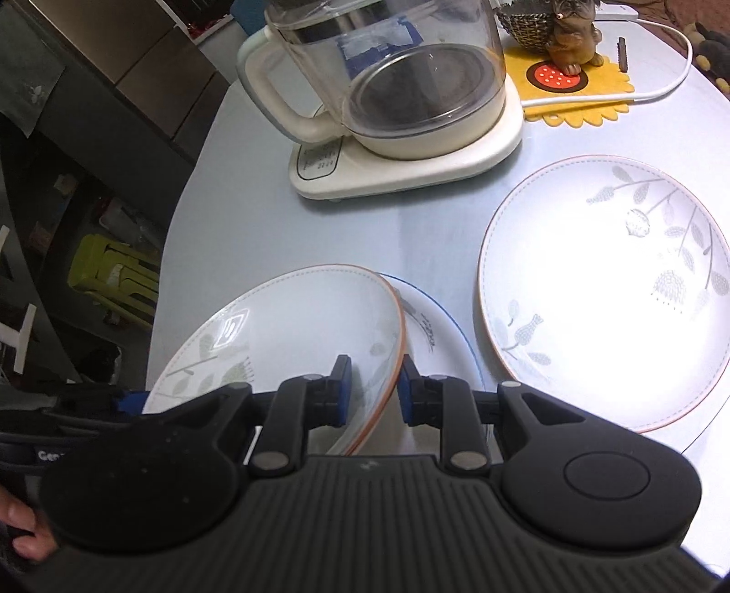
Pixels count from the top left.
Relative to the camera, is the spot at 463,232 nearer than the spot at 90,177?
yep
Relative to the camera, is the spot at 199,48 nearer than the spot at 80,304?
yep
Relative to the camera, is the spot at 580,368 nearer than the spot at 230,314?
yep
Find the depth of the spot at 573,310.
0.198 m
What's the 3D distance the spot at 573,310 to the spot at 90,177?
2.687 m
